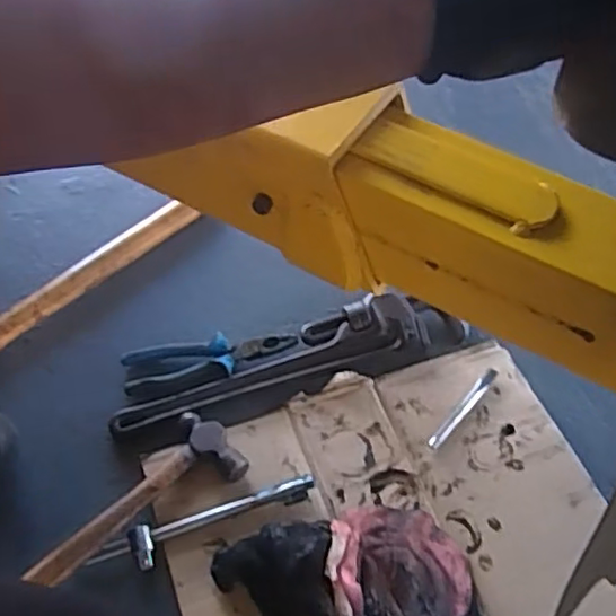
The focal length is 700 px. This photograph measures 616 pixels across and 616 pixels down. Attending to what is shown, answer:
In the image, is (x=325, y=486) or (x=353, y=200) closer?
(x=353, y=200)

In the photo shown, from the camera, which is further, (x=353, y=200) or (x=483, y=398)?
(x=483, y=398)

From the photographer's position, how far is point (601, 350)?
414mm

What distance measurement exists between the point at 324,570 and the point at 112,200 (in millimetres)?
583

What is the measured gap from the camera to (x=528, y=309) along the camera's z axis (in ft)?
1.364

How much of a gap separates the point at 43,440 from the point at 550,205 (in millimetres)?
581

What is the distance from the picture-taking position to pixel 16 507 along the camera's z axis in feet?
2.328

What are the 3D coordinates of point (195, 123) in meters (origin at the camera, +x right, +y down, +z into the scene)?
(-0.055, -0.091, 0.347)

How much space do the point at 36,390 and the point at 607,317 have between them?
622mm

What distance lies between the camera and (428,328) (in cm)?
84.9

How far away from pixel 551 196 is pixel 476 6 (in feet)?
0.446

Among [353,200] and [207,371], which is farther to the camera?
[207,371]

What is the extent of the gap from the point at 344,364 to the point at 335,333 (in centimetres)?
4.2

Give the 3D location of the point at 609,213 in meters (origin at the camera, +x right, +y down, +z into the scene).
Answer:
(0.182, -0.057, 0.420)

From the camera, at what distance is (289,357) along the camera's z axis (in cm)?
80.9

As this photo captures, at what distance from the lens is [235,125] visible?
35.2 centimetres

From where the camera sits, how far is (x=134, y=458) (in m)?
0.752

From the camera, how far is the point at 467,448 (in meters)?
0.763

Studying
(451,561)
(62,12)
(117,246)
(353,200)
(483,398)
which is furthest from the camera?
(117,246)

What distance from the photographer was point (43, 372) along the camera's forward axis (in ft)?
2.641

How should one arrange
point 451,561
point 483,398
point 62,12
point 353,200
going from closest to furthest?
point 62,12, point 353,200, point 451,561, point 483,398

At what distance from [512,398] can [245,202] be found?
466mm

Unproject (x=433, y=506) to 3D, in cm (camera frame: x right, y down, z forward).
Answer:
(13.2, 20.7, 73.3)
